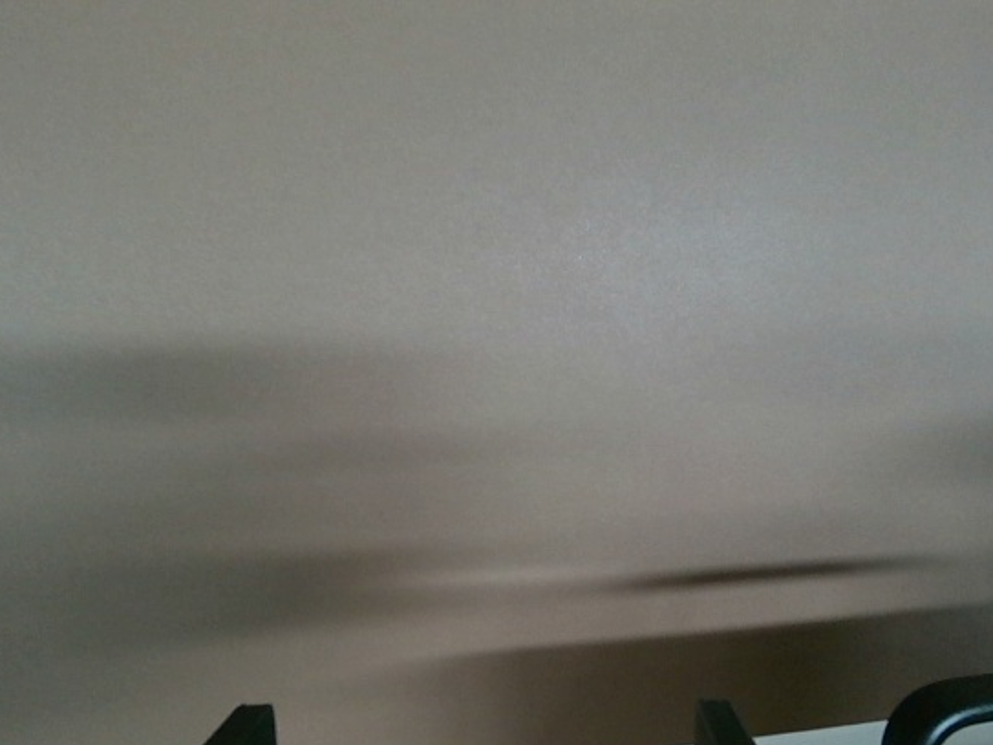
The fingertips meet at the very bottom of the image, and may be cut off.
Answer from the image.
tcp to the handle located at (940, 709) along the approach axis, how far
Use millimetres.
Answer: Roughly 35 mm ahead of the tips.
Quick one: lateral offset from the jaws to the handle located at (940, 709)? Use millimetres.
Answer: Something like 126 mm to the right.
